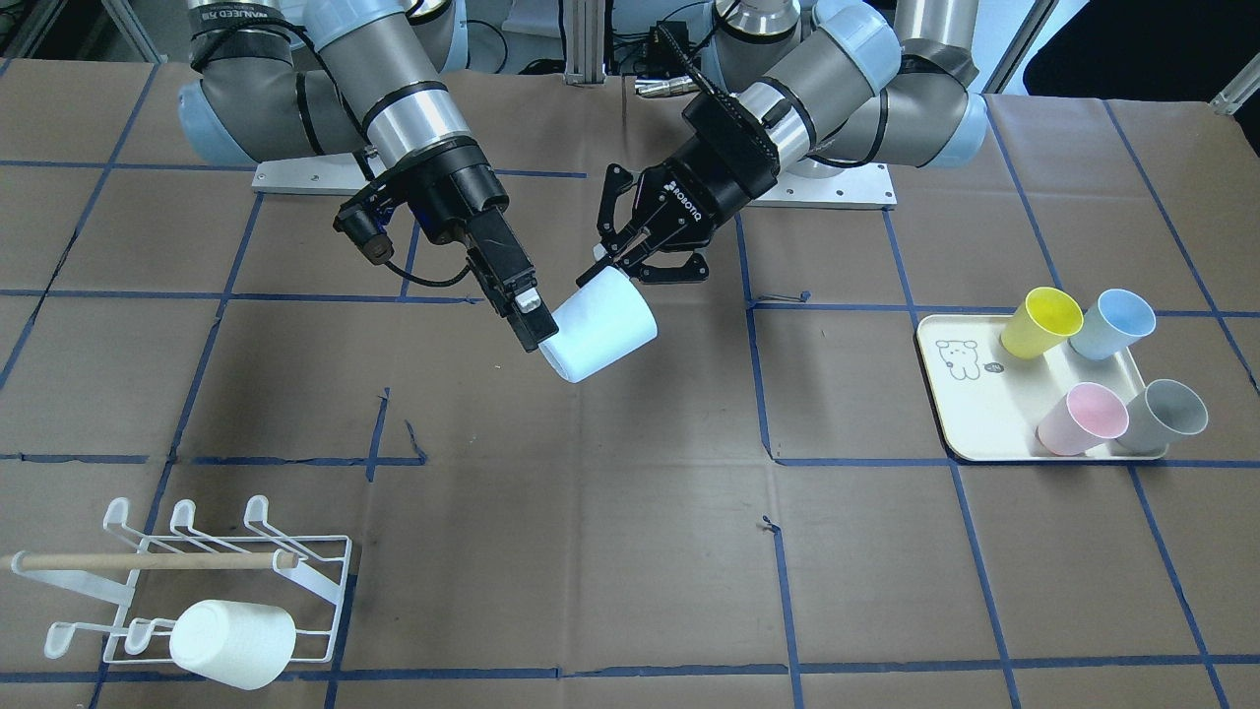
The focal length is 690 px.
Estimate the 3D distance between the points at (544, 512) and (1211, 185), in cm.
122.4
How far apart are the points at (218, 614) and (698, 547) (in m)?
0.49
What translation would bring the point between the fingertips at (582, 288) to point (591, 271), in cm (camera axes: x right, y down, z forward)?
0.8, -1.3, -1.1
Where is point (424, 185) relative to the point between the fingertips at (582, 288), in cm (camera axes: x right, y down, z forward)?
-11.9, -7.4, -6.0
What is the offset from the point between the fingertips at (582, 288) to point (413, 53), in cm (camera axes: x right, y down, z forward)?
-12.9, -17.9, -5.4
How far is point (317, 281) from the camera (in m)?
0.97
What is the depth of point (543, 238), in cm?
102.0
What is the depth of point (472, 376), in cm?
90.6
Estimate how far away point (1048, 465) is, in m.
0.87
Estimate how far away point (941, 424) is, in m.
0.90
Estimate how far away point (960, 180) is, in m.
1.13
